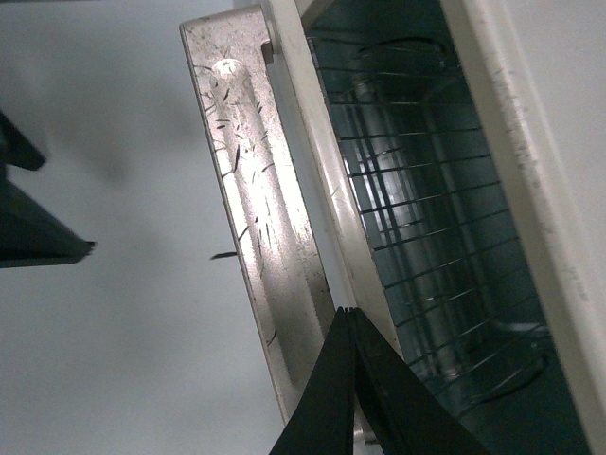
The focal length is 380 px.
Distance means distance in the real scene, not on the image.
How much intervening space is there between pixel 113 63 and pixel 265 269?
24.3 cm

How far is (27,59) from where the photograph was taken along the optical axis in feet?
0.79

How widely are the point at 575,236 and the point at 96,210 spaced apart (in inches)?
9.97

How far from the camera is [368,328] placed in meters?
0.09

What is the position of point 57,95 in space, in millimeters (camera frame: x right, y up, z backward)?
(-162, 90, -246)

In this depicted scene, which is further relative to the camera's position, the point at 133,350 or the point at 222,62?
the point at 133,350

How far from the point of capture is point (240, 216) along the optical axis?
107 millimetres

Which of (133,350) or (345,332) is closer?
(345,332)

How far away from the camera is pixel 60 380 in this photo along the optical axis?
0.22 m

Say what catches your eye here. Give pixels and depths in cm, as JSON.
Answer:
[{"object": "bar handle", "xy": [250, 217], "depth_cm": 10.7}]

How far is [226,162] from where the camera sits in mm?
108

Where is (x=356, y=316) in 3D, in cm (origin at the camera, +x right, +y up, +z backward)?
(1.3, -2.0, -9.1)

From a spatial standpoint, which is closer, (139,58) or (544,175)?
(544,175)

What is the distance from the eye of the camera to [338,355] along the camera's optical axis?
3.13 inches

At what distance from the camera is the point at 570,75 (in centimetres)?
14.2

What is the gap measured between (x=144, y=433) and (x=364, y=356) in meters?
0.21

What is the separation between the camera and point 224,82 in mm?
112

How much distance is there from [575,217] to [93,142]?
0.878ft
